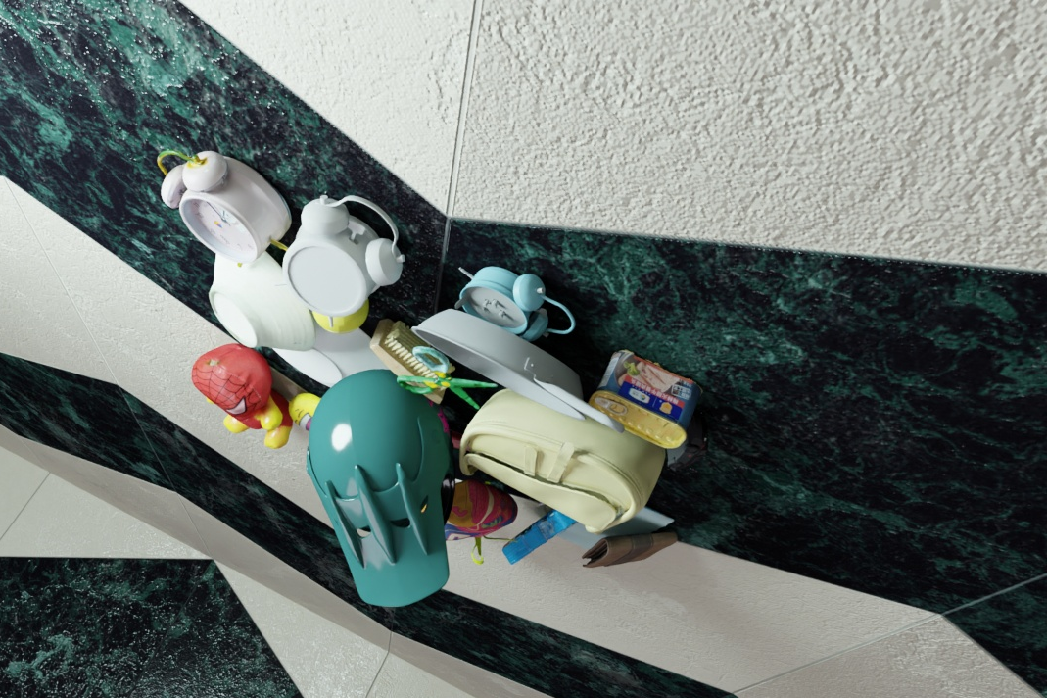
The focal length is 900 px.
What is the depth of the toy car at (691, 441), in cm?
94.8
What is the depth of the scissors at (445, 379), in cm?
103.2
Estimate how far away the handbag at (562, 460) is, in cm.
105.5
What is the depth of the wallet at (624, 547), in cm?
122.7
